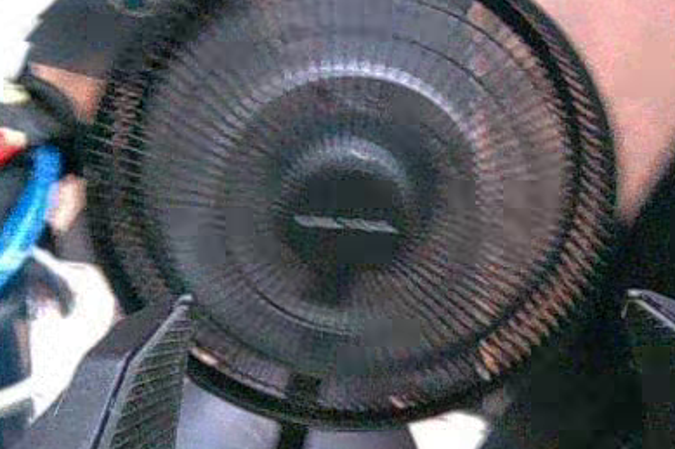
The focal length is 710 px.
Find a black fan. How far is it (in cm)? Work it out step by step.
Location: (349, 144)
Endpoints: (114, 75), (518, 368)
Size in the image = sqrt((518 - 114)^2 + (368 - 75)^2) = 499 px
Physical size ≈ 33.7 cm
Depth = focal length * physical size / size in the image = 710 * 33.7 / 499 = 47.9 cm
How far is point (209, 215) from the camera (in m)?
0.47
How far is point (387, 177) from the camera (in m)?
0.45
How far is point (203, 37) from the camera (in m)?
0.42
